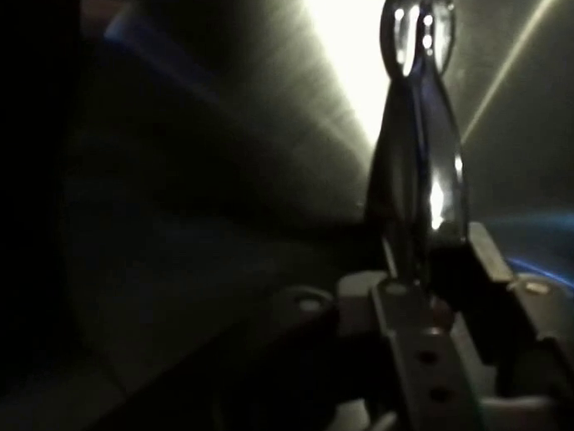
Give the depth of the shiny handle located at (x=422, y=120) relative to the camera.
roughly 6.1 inches
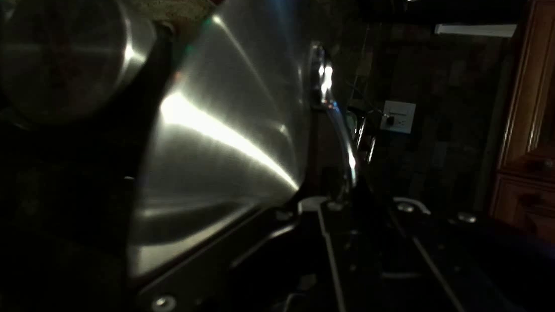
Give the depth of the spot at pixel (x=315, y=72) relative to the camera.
roughly 6.3 inches
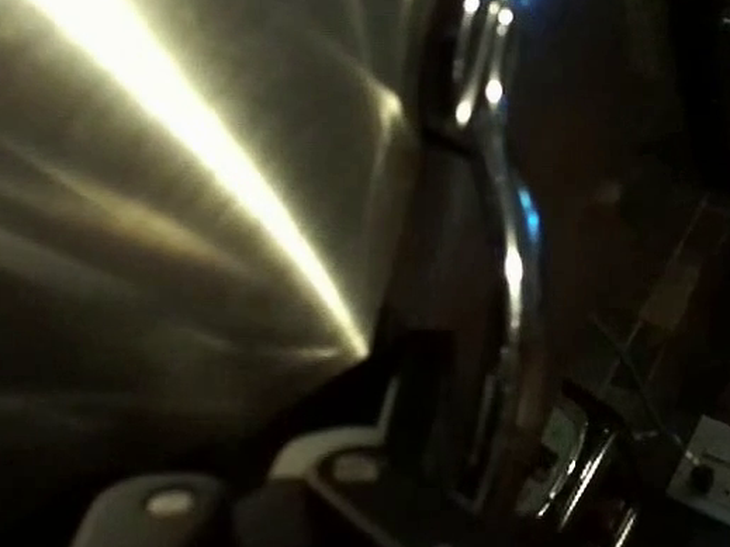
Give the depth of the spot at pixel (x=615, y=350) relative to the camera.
roughly 49.1 inches
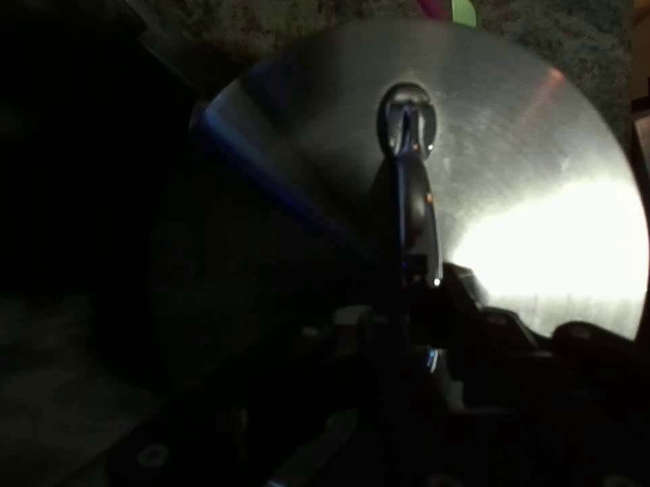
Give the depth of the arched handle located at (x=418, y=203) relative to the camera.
roughly 6.1 inches
